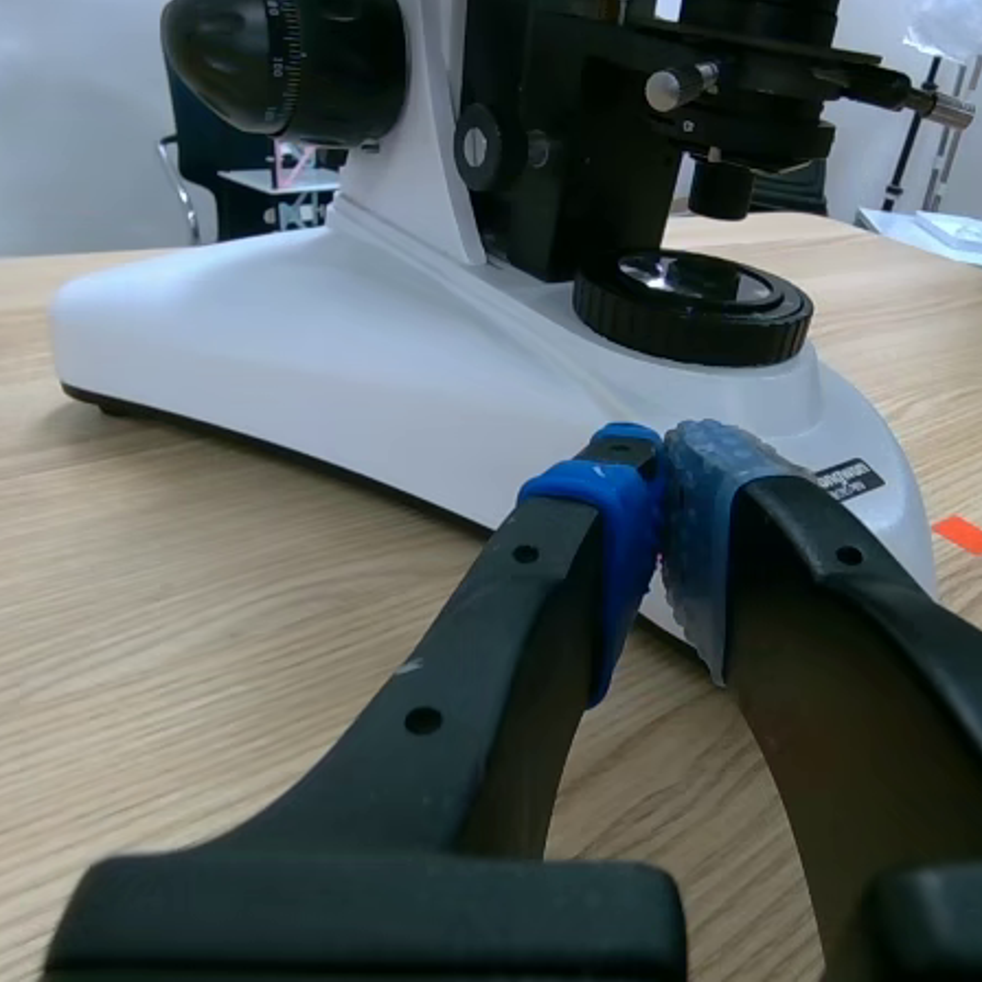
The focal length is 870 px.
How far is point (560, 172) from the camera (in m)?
0.232
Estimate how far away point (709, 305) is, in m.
0.214
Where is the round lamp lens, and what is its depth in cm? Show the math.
Location: (695, 307)
Edges: (575, 285), (805, 331)
Apparent size = √((805 − 575)² + (331 − 285)²) = 235 px
True size ≈ 6.0 cm
Distance from the camera = focal length × true size / apparent size = 870 × 6.0 / 235 = 22.2 cm
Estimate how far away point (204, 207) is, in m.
1.205
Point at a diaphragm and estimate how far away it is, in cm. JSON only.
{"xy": [739, 123], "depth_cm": 19.8}
